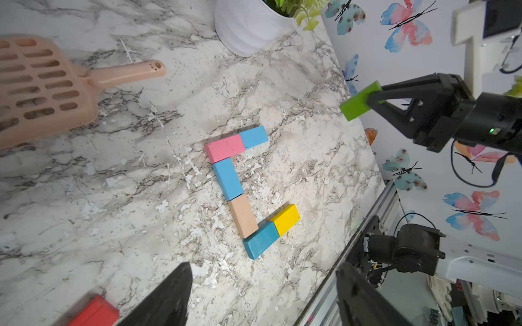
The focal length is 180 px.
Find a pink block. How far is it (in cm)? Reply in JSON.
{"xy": [229, 146], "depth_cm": 29.6}
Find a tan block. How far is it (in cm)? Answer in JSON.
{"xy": [243, 216], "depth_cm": 28.7}
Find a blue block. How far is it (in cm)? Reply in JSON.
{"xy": [229, 181], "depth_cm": 28.5}
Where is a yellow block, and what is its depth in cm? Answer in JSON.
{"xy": [285, 220], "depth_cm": 33.4}
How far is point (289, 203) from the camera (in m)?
0.368
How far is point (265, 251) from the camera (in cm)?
31.6
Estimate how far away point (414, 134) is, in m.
0.230
